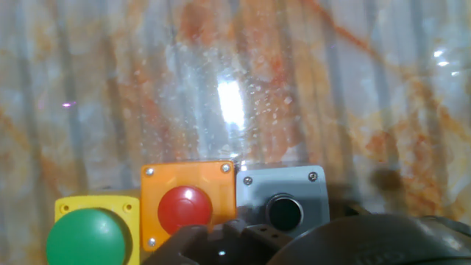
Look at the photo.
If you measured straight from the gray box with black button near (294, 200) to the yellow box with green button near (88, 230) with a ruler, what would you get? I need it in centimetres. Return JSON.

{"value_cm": 15.9}

